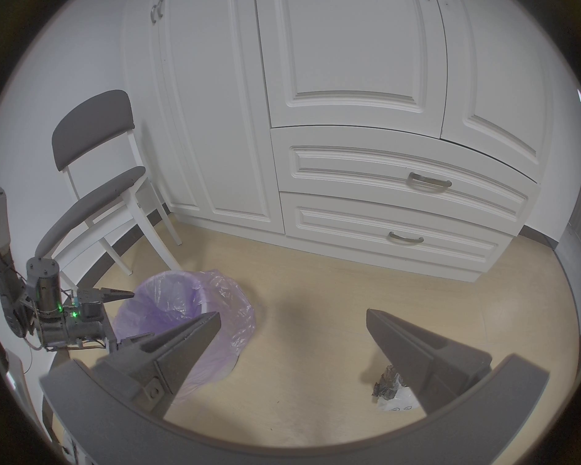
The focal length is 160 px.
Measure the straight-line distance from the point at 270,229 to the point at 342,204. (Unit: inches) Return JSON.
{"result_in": 11.7}

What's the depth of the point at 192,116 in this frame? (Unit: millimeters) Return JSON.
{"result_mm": 401}

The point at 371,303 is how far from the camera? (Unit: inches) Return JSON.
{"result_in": 17.2}

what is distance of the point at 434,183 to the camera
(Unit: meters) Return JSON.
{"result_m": 0.282}

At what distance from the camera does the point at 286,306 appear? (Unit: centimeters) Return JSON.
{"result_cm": 46.5}

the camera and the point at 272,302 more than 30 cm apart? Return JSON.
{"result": true}

